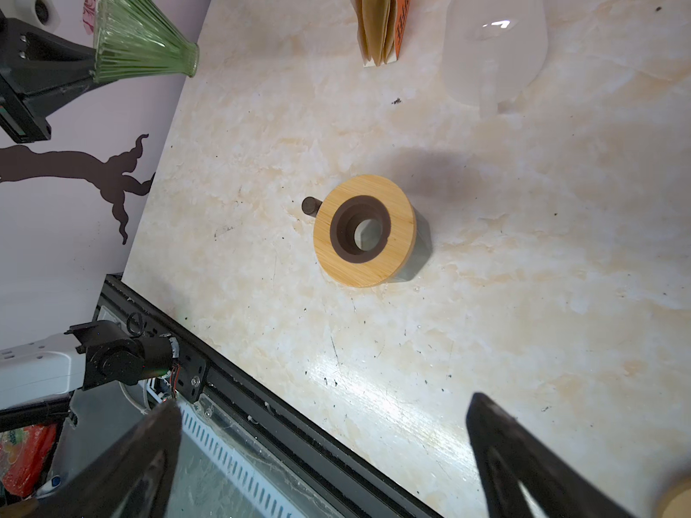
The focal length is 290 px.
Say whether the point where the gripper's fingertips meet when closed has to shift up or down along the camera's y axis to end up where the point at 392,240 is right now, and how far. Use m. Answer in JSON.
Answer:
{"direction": "up", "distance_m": 0.062}

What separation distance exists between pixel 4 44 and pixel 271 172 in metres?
0.31

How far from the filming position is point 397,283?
0.36m

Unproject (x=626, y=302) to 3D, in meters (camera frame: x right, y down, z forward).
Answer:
(0.241, 0.034, 0.272)

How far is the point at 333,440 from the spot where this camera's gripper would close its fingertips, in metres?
0.32

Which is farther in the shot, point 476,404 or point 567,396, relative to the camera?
point 567,396

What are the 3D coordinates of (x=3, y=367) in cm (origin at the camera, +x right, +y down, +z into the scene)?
(-37.6, 11.3, 29.5)

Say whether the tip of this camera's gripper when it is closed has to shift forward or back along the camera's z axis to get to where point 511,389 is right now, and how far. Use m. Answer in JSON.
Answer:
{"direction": "forward", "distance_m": 0.202}

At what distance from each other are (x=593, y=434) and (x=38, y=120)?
1.825ft

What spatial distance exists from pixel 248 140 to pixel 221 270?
22.2cm

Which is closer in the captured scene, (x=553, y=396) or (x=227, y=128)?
(x=553, y=396)

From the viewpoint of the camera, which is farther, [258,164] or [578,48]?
[258,164]

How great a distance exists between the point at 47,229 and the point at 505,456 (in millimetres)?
803

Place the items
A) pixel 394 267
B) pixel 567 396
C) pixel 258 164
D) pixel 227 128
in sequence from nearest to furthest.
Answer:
1. pixel 394 267
2. pixel 567 396
3. pixel 258 164
4. pixel 227 128

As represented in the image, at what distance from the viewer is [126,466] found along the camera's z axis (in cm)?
6.8

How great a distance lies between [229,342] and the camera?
460 mm

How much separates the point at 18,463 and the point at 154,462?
3.035 feet

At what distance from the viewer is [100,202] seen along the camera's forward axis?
0.61m

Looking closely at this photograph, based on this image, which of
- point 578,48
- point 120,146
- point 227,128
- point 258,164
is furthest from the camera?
point 120,146

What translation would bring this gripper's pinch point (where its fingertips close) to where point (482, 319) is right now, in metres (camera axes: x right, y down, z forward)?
(0.148, 0.011, 0.220)

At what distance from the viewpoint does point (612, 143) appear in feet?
0.95

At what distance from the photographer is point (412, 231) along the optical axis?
0.818ft

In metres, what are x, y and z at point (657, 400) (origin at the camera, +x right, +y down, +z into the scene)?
(0.247, 0.105, 0.258)

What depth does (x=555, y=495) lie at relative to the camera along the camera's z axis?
2.60 inches

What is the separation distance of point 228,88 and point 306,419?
0.57 metres

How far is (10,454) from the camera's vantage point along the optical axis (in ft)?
2.02

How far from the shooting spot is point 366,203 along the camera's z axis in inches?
10.69
